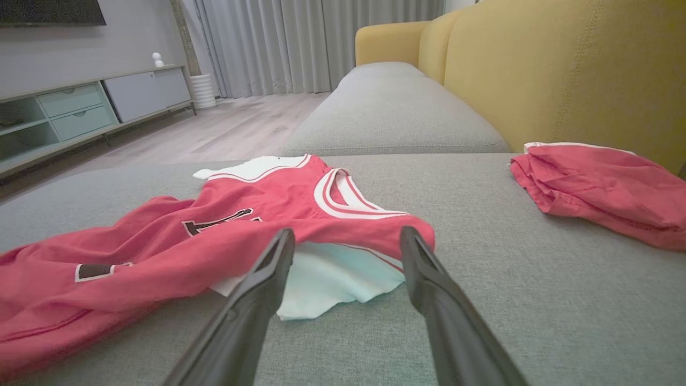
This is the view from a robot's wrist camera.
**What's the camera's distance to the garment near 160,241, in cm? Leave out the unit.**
23.7

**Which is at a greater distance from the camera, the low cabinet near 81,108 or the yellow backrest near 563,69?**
low cabinet

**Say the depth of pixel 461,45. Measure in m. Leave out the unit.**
1.112

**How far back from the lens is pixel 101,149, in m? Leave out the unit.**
2.046

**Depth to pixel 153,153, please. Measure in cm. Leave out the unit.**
181.6

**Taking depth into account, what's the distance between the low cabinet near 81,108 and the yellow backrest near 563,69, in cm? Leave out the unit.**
254.3

